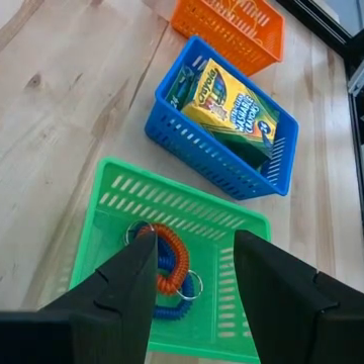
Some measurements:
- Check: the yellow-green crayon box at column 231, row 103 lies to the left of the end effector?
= no
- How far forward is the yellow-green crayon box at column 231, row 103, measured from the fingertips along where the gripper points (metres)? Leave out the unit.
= 0.237
